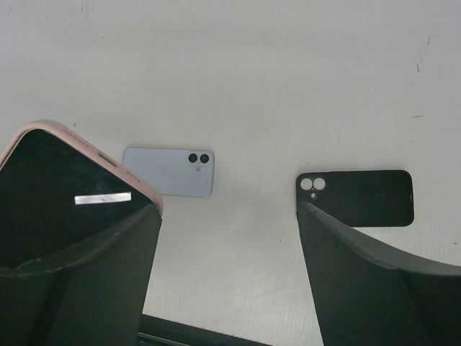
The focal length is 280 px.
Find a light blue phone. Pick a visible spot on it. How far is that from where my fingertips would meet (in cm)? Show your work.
Where the fingertips would meet: at (228, 210), depth ≈ 14.9 cm
Light blue phone: at (169, 172), depth ≈ 42.6 cm
Forward = object depth − fingertip depth = 42.6 − 14.9 = 27.7 cm
Right of the fingertips ≈ -9.2 cm
Down from the fingertips ≈ -2.4 cm
Total distance = √(forward² + right² + down²) = √(27.7² + (-9.2)² + (-2.4)²) = 29.3 cm
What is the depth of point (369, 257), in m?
0.077
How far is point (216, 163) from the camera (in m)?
0.421
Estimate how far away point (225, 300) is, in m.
0.404
